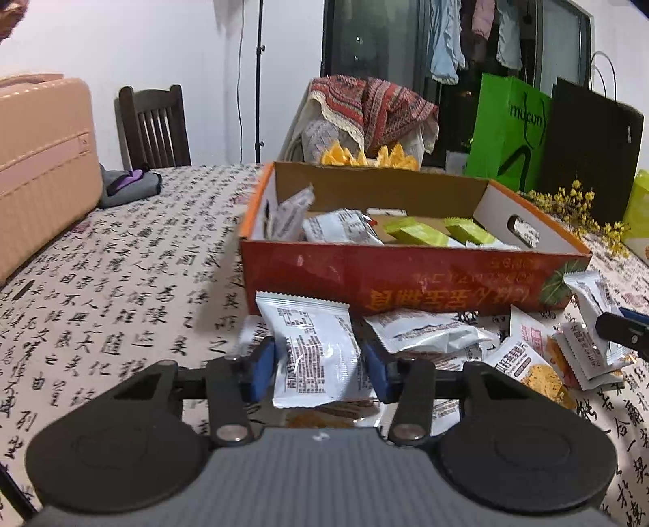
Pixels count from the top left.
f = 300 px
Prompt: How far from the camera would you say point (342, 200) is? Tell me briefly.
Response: 40.9 cm, roughly.

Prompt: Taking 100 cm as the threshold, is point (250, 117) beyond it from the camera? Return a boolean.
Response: true

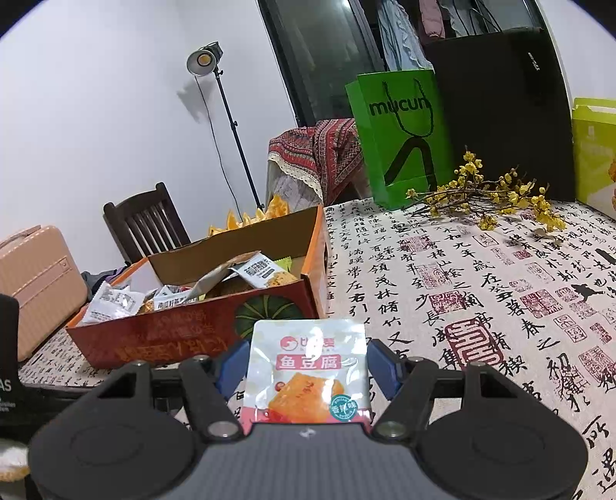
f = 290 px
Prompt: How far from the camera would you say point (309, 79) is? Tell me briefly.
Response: 167.0 cm, roughly.

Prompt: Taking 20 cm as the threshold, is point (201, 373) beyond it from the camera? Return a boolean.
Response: false

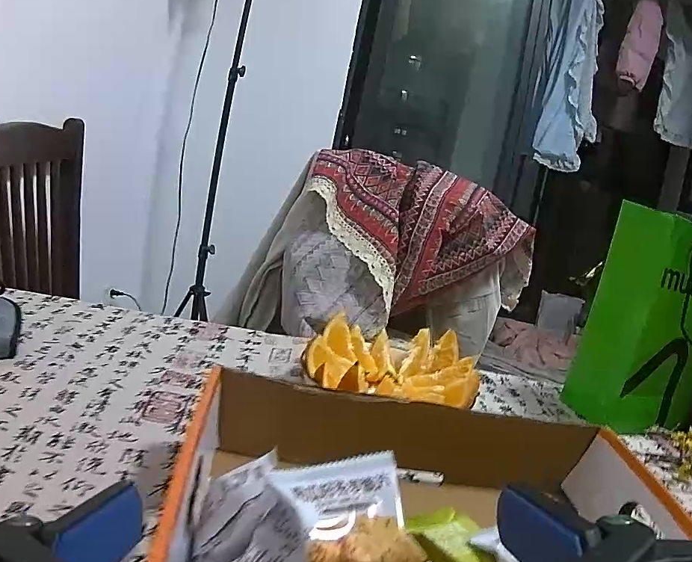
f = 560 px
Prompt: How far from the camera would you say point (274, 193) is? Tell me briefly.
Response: 184.4 cm, roughly.

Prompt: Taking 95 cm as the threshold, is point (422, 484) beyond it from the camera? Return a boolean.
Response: false

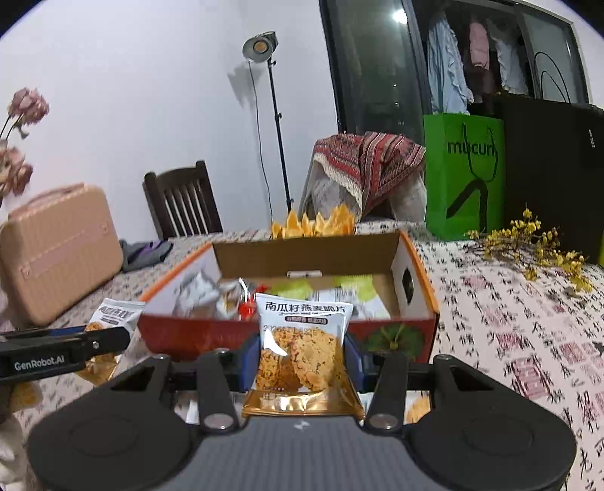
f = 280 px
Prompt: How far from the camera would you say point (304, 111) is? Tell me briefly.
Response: 165.2 cm, roughly.

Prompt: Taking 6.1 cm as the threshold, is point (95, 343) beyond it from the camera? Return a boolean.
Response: true

